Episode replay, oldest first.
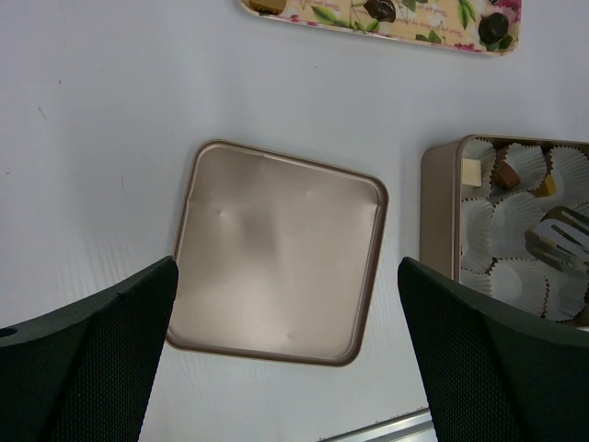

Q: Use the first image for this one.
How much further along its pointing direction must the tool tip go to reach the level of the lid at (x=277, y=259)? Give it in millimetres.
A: 108
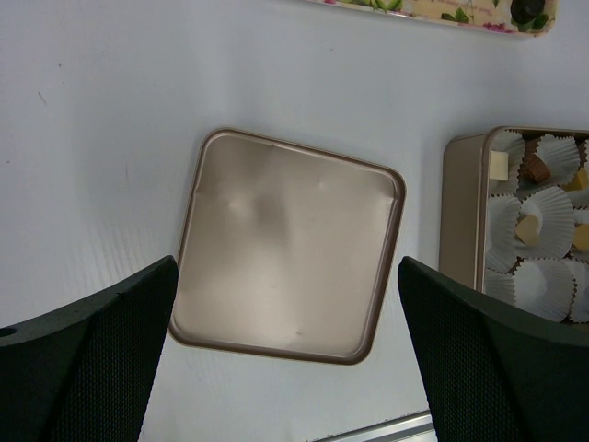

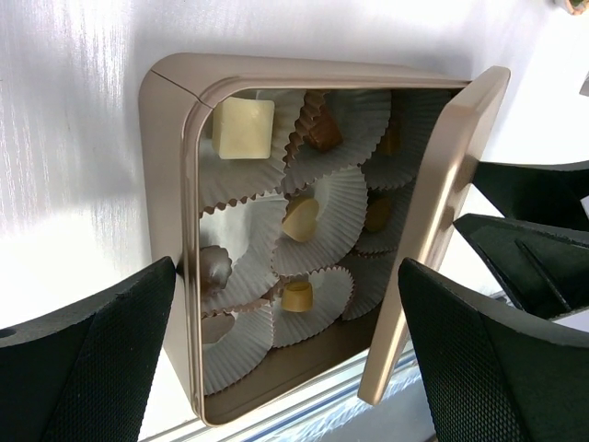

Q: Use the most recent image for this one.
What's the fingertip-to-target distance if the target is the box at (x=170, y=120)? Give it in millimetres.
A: 71
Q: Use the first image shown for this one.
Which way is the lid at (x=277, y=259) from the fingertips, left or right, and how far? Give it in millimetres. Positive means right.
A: -12
